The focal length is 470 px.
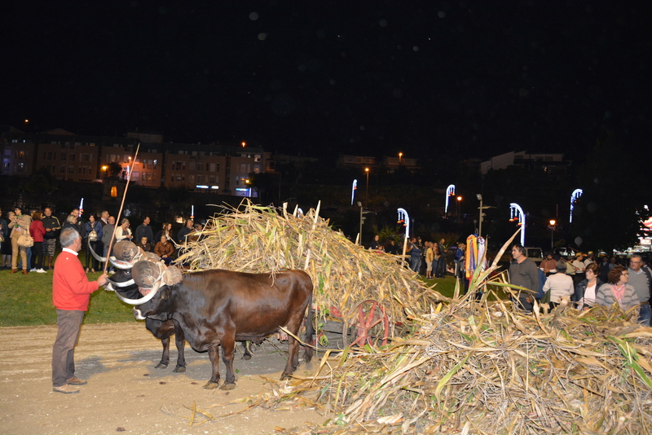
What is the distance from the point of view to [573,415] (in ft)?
14.4

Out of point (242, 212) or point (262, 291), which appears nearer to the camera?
point (262, 291)

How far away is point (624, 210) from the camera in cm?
4166

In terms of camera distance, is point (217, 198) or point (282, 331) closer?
point (282, 331)

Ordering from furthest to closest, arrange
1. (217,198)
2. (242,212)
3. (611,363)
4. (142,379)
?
(217,198) > (242,212) > (142,379) > (611,363)

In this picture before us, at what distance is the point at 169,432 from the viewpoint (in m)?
4.55

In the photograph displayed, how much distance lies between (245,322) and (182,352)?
49.5 inches

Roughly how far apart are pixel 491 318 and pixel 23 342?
7.20 metres

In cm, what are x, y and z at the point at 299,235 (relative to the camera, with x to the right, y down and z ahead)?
(-42, 29, 742)

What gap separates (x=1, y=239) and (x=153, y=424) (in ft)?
37.1

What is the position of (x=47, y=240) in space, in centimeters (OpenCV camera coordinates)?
(-863, 72, 1462)

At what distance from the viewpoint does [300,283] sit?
6746 mm

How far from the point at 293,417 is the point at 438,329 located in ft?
6.08

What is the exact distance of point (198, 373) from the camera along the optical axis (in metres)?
6.61

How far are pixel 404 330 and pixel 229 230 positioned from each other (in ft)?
10.7

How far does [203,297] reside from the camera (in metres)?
6.02

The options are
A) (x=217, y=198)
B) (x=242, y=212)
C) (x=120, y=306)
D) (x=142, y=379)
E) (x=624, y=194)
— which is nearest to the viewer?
(x=142, y=379)

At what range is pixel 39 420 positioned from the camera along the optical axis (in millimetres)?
4652

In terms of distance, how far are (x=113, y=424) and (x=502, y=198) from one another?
2766 inches

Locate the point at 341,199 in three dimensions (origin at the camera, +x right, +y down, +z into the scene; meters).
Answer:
(2.57, -2.96, 76.12)

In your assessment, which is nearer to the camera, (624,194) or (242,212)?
(242,212)

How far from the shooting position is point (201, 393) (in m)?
5.71

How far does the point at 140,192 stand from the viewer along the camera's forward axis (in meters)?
69.3
